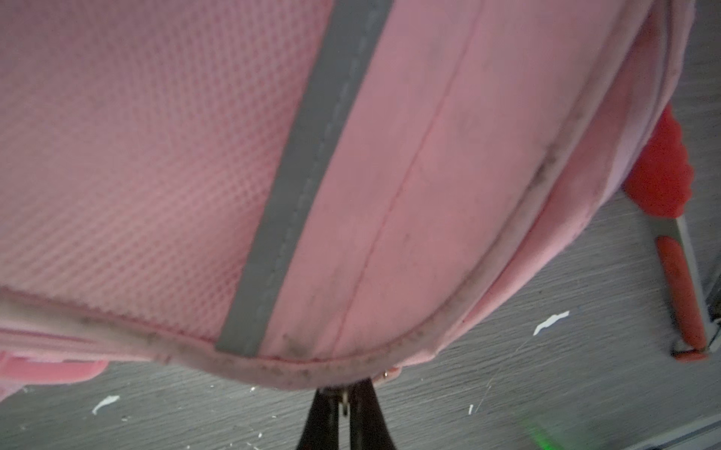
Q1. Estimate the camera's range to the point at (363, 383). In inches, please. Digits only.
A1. 2.9

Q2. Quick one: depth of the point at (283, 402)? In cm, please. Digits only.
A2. 16.3

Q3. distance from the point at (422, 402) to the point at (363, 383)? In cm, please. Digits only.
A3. 14.1

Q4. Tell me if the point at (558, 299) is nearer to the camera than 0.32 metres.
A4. yep

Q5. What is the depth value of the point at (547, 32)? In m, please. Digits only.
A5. 0.052

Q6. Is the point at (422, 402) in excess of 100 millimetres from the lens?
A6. yep

